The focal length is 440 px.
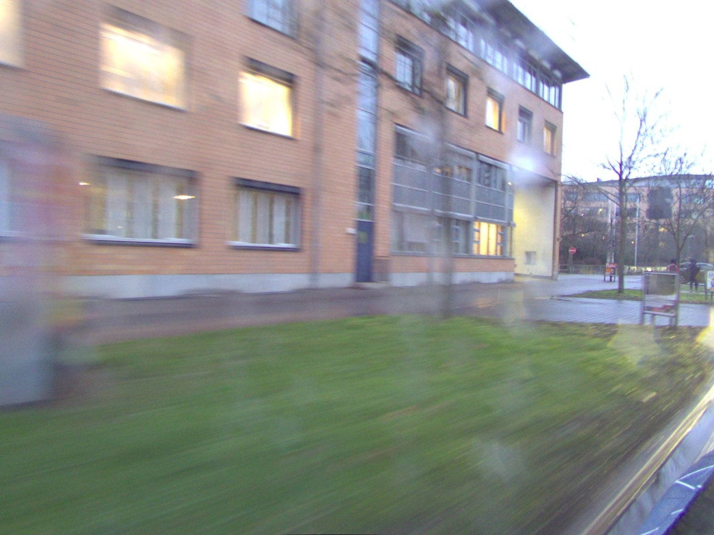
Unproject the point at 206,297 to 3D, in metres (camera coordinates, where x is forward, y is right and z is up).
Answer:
(11.48, -3.98, -0.75)

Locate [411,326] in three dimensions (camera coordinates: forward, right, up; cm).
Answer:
(829, 99, -104)

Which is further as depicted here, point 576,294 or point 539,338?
point 576,294

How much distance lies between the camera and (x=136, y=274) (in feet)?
36.0

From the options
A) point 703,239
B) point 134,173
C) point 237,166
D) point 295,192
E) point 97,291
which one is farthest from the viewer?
point 703,239

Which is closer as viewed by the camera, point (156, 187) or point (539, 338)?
point (539, 338)

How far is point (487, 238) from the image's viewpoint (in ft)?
80.9

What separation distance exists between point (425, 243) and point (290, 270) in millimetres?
7739

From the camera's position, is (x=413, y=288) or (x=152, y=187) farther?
(x=413, y=288)

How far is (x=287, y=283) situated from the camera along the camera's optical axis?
14.4 m

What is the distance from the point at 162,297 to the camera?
10.9m

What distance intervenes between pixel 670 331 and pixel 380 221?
1034cm

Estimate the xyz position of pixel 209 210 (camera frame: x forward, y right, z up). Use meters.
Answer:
(12.36, -4.19, 1.56)

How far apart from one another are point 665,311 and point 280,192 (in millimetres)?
10698

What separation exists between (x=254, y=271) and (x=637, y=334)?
9801mm

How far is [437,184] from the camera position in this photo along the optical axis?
20.7m

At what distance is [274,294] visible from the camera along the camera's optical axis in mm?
12884

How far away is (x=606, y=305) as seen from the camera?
1447cm

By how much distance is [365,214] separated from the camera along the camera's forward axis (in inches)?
683

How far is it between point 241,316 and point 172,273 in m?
3.99

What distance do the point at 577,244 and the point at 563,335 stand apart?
1996 inches

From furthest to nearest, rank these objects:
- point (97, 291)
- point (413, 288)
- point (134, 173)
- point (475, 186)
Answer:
1. point (475, 186)
2. point (413, 288)
3. point (134, 173)
4. point (97, 291)

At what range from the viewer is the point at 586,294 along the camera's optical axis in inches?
702
